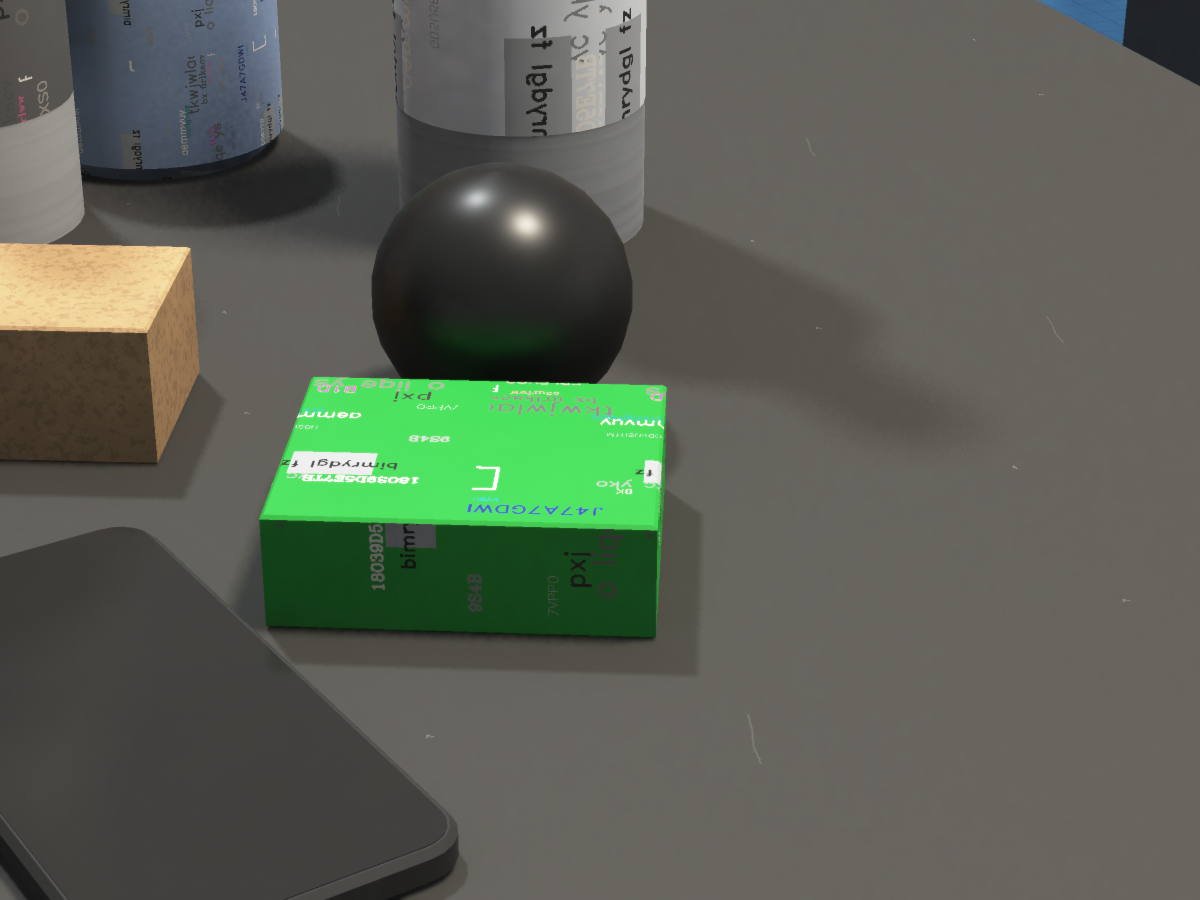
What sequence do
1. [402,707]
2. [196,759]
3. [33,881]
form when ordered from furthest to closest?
[402,707], [196,759], [33,881]

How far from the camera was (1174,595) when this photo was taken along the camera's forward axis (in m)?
0.558

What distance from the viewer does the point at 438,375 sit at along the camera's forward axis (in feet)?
1.992

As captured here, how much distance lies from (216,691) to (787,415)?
19.7 centimetres

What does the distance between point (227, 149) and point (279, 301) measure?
0.109 meters

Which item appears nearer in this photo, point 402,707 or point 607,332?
point 402,707

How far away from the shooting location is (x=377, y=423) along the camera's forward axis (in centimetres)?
57.2

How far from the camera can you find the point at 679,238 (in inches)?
29.71

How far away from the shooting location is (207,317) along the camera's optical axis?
0.698m

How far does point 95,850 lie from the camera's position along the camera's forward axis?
0.454 meters

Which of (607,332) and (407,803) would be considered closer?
(407,803)

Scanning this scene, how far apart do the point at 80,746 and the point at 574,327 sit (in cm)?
17.5

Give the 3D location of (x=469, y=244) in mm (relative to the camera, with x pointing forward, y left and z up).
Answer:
(597, 32, 50)

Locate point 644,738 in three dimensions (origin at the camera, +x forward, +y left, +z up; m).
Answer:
(0.504, -0.009, -0.059)

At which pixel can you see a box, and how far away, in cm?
[468, 508], 53.4 cm

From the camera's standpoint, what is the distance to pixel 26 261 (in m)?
0.637

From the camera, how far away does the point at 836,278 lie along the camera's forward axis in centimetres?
72.6

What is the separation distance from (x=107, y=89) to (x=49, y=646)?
12.02 inches
